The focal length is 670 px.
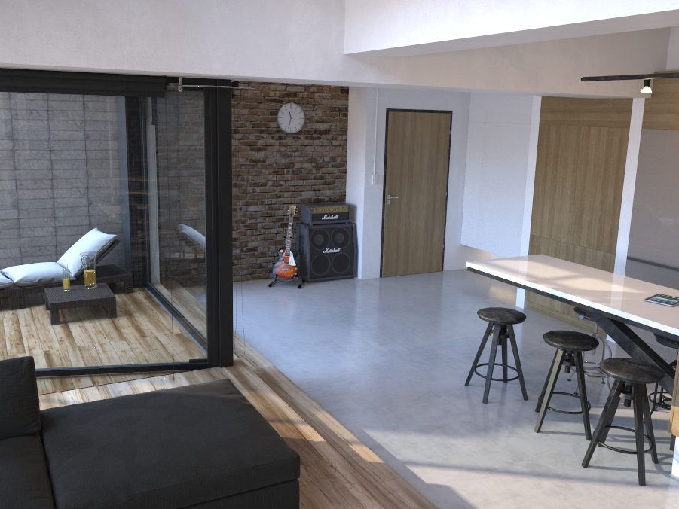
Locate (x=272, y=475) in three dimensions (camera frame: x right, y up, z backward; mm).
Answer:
(-293, -967, -2927)

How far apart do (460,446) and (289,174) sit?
4.76m

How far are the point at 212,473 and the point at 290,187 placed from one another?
5707 mm

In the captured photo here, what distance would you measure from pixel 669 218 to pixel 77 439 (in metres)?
4.94

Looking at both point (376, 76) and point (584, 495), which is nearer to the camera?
point (584, 495)

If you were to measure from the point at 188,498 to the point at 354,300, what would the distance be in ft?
15.8

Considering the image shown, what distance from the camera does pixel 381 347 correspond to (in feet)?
19.7

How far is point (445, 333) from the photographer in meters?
6.44

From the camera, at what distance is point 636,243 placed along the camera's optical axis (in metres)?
6.00

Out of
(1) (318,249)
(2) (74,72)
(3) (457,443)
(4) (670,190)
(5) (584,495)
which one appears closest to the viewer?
(5) (584,495)

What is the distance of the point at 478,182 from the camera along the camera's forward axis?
8.67 m

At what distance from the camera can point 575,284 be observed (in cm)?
472

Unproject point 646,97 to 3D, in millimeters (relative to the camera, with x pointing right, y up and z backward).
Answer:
(2639, 1352, -5731)

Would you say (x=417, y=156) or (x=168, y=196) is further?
(x=417, y=156)

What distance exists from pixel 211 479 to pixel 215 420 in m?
0.44

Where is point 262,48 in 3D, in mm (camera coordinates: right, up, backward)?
(-467, 1253, -4059)

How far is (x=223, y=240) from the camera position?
15.5 ft

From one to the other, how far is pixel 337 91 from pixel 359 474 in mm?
5770

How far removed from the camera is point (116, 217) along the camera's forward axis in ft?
15.0

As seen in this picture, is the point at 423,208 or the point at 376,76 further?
the point at 423,208

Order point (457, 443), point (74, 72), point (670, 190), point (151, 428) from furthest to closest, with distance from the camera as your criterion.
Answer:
point (670, 190) > point (457, 443) > point (74, 72) > point (151, 428)

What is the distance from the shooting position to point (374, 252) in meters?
8.47

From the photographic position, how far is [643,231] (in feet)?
19.4
